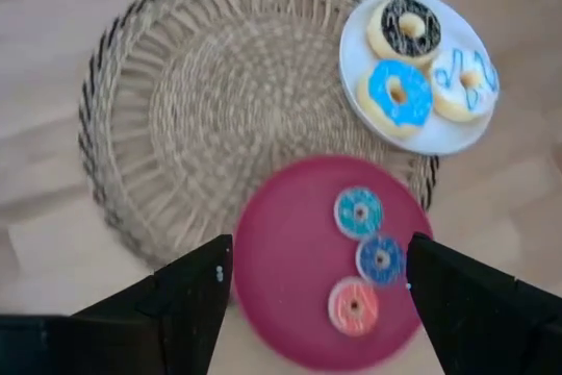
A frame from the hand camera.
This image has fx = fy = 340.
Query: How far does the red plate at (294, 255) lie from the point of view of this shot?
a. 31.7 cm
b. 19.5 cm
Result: a
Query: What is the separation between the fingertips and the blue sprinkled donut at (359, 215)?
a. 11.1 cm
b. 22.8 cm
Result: b
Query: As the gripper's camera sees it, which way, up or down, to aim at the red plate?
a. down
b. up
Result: a
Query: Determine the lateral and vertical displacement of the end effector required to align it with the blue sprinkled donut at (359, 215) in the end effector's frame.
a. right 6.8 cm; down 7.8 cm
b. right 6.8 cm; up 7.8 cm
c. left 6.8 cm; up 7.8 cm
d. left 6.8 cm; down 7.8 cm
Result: a
